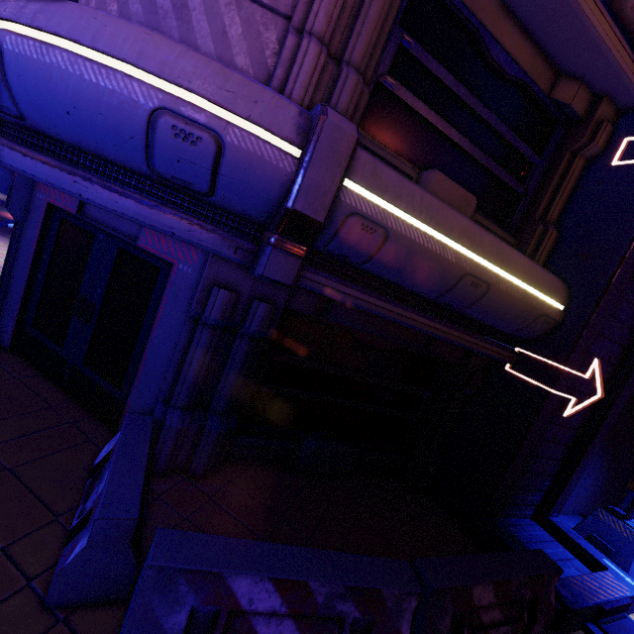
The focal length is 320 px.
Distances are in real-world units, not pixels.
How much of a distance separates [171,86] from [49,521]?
4259 millimetres

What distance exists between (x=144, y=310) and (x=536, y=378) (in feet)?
20.7

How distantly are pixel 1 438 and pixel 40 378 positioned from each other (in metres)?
1.48

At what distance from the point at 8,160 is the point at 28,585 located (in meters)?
4.03

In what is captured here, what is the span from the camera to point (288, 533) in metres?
4.11

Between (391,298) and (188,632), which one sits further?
(391,298)

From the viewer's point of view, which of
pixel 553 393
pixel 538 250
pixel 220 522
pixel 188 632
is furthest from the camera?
pixel 538 250

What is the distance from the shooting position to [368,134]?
4.35 meters

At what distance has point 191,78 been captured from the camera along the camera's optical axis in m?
2.72

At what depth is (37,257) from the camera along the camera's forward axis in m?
5.20

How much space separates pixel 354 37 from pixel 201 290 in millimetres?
3429

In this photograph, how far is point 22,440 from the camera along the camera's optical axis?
387 centimetres

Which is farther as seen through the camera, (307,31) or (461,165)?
(461,165)

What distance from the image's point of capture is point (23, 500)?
3215mm

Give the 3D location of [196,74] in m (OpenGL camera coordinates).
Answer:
(-1.04, 2.09, -2.73)

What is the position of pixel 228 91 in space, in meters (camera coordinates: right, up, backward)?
(-0.78, 1.99, -2.79)

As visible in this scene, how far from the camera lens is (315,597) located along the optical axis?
271 centimetres

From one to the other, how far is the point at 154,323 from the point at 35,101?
2.49m

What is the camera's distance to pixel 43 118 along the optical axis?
300cm

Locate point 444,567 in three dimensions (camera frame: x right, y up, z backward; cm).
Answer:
(136, -268, -339)

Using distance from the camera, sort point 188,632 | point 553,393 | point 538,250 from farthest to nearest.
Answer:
1. point 538,250
2. point 553,393
3. point 188,632

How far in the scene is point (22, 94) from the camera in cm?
292

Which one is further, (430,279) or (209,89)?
(430,279)
